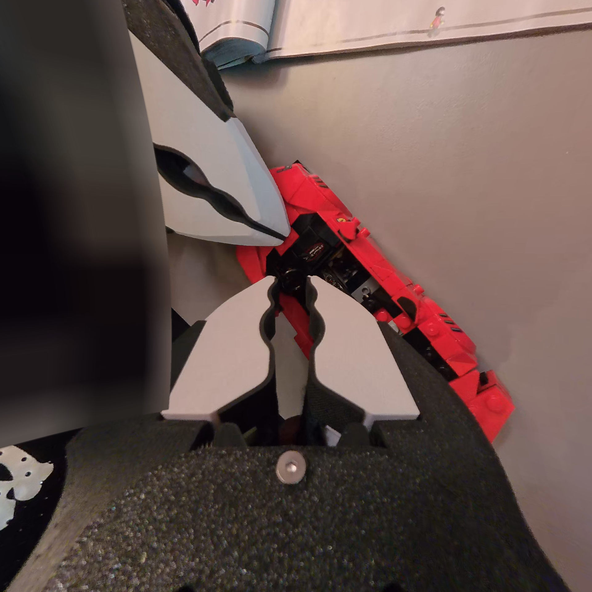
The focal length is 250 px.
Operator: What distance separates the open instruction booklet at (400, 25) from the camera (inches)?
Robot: Around 4.7 inches
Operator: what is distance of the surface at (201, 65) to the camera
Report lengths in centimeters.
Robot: Around 9.1 centimeters
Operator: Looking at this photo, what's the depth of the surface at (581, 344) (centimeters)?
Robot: Around 10.0 centimeters
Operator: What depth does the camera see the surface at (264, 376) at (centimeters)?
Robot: Around 7.3 centimeters
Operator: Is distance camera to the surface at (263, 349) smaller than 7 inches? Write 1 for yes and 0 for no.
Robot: 1
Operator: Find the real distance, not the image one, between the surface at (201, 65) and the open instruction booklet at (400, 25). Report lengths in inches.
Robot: Around 4.0 inches
